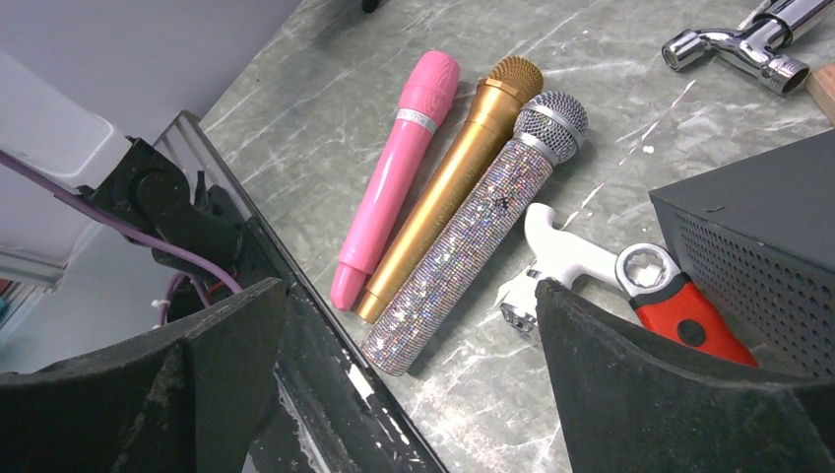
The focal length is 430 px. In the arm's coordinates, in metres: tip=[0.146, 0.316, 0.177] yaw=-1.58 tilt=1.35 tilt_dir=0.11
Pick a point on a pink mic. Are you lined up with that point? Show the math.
Pink mic: pixel (424, 105)
Where the gripper would land if lowered vertically: (533, 360)
Offset right in the image ≈ -0.058 m
Offset up in the image ≈ 0.206 m
Image right, in the arm's axes = (cos(yaw), sin(yaw)) = (cos(-1.58), sin(-1.58)) = (-0.009, -1.000)
Image up, in the arm's axes = (-sin(yaw), cos(yaw)) = (1.000, -0.009)
Move = offset right × image right + offset up × image up = -0.058 × (-0.009, -1.000) + 0.206 × (1.000, -0.009) = (0.207, 0.056) m
Target = tip + move = (0.146, 0.316) + (0.207, 0.056) = (0.353, 0.372) m
Distance to move = √(0.207² + 0.056²) = 0.214 m
Lined up (within 0.02 m)? 0.214 ≥ 0.02, so no
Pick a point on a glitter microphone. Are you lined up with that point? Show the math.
Glitter microphone: pixel (551, 122)
Where the gripper would land if lowered vertically: (533, 360)
Offset right in the image ≈ 0.042 m
Offset up in the image ≈ 0.144 m
Image right, in the arm's axes = (cos(yaw), sin(yaw)) = (cos(-1.58), sin(-1.58)) = (-0.009, -1.000)
Image up, in the arm's axes = (-sin(yaw), cos(yaw)) = (1.000, -0.009)
Move = offset right × image right + offset up × image up = 0.042 × (-0.009, -1.000) + 0.144 × (1.000, -0.009) = (0.144, -0.043) m
Target = tip + move = (0.146, 0.316) + (0.144, -0.043) = (0.290, 0.273) m
Distance to move = √(0.144² + (-0.043)²) = 0.150 m
Lined up (within 0.02 m)? 0.150 ≥ 0.02, so no
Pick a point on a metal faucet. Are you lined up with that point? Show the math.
Metal faucet: pixel (781, 24)
Where the gripper would land if lowered vertically: (533, 360)
Offset right in the image ≈ 0.185 m
Offset up in the image ≈ 0.189 m
Image right, in the arm's axes = (cos(yaw), sin(yaw)) = (cos(-1.58), sin(-1.58)) = (-0.009, -1.000)
Image up, in the arm's axes = (-sin(yaw), cos(yaw)) = (1.000, -0.009)
Move = offset right × image right + offset up × image up = 0.185 × (-0.009, -1.000) + 0.189 × (1.000, -0.009) = (0.187, -0.187) m
Target = tip + move = (0.146, 0.316) + (0.187, -0.187) = (0.333, 0.129) m
Distance to move = √(0.187² + (-0.187)²) = 0.264 m
Lined up (within 0.02 m)? 0.264 ≥ 0.02, so no
